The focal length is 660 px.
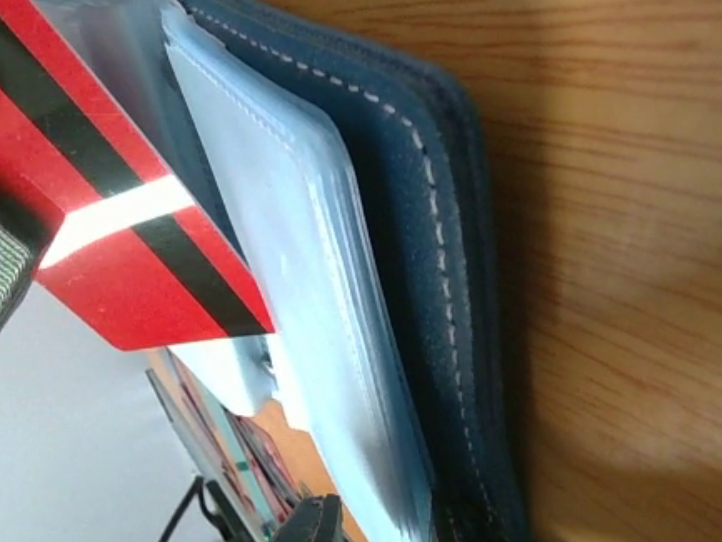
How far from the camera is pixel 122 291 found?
137 millimetres

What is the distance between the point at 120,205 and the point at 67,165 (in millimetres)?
11

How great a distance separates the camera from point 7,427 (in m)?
0.697

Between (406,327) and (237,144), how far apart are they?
33mm

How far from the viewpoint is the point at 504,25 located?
49mm

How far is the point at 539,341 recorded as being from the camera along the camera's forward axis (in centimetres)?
6.3

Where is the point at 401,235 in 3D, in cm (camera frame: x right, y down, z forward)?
(0.4, -0.3, 6.4)

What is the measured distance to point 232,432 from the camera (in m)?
0.298

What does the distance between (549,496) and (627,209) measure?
0.137 ft

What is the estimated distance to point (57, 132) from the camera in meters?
0.111

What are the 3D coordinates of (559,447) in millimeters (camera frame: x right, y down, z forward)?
(21, 19, 68)

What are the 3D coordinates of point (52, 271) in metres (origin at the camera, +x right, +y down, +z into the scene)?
(-0.063, 0.000, 0.137)

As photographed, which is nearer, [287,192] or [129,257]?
[287,192]

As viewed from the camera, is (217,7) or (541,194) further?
(217,7)

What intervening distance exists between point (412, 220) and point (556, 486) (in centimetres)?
3.6

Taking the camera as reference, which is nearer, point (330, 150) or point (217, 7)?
point (330, 150)

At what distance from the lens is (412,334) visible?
0.071 meters

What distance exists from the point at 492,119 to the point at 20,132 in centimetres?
9.0

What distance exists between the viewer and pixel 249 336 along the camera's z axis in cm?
13.9

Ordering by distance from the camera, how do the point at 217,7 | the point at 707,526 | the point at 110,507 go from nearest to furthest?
the point at 707,526, the point at 217,7, the point at 110,507

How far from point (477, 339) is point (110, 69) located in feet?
0.273

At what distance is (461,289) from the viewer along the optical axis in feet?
0.196

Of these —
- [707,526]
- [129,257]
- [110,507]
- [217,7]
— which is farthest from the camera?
[110,507]
